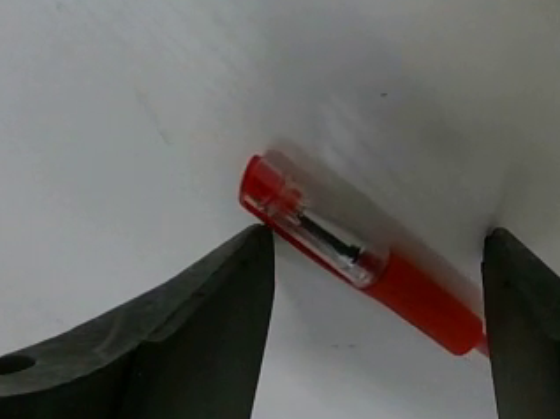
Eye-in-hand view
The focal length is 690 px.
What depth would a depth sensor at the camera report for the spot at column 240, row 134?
The camera is 13.8 centimeters from the spot at column 240, row 134.
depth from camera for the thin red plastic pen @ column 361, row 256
Maybe 14.9 centimeters.
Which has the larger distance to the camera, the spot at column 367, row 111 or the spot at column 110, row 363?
The spot at column 367, row 111, it's more distant.
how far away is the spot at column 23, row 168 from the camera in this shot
Approximately 15.4 centimeters.
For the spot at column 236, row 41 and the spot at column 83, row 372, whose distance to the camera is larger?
Farther: the spot at column 236, row 41
